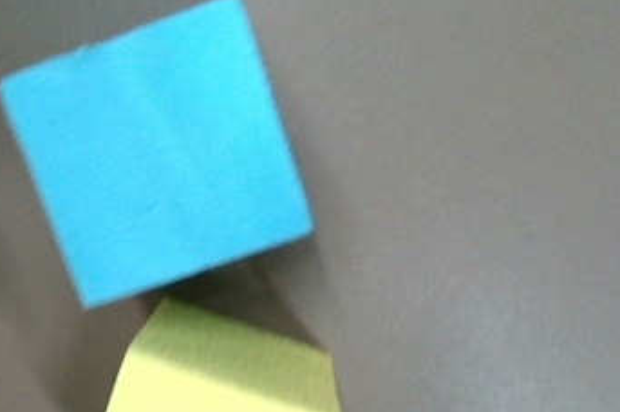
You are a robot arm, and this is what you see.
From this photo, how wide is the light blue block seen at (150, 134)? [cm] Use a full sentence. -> The span of the light blue block seen at (150, 134) from edge to edge is 6.0 cm.
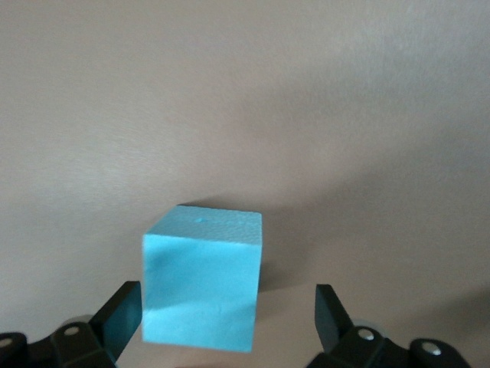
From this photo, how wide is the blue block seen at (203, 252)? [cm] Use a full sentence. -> The span of the blue block seen at (203, 252) from edge to edge is 5.9 cm.
